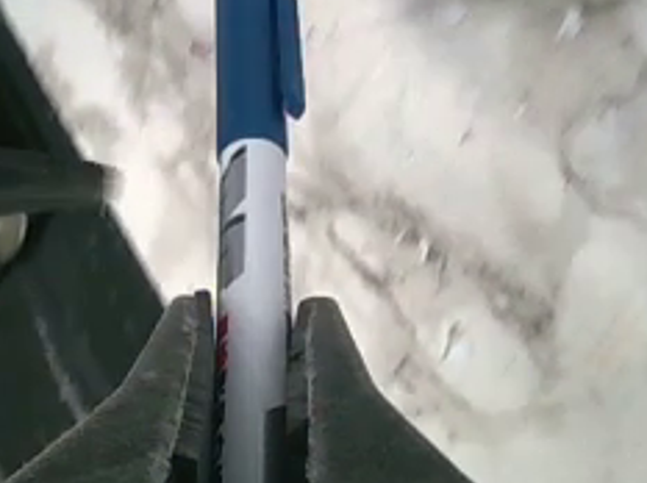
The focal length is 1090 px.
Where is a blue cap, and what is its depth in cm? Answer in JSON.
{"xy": [254, 6], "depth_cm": 18.5}
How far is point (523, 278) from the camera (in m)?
0.294
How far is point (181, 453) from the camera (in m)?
0.093
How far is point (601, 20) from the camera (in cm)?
28.5
